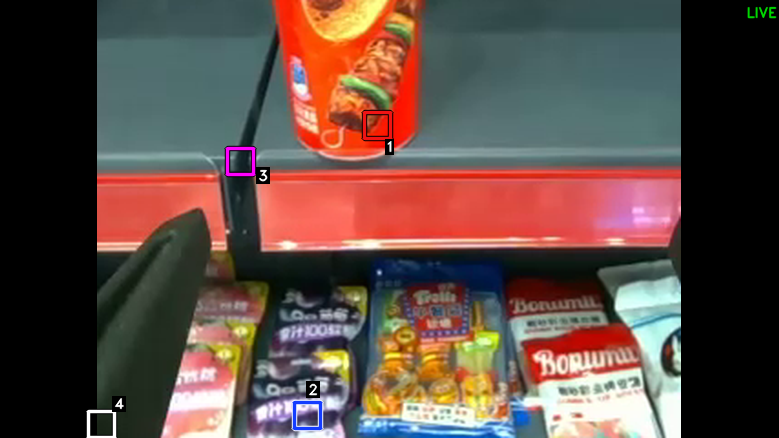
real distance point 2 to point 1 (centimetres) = 41.8
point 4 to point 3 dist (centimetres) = 23.5
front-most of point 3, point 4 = point 4
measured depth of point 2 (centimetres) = 61.2
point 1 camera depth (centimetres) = 28.4
